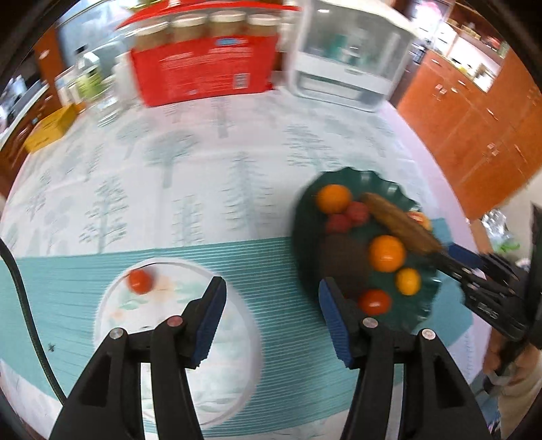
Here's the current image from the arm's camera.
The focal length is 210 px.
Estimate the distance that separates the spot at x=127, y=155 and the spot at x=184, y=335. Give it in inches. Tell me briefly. 13.1 in
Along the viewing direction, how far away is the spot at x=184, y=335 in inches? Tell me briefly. 2.7 in or so.
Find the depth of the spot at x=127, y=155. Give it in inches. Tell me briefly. It's about 10.8 in away.
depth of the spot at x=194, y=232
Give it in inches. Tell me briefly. About 9.3 in.
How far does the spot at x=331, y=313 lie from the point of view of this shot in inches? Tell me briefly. Approximately 3.6 in.
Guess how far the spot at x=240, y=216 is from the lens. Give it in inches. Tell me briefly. Roughly 10.0 in from the viewpoint.
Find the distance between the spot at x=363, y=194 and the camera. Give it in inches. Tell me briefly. Approximately 10.6 in.
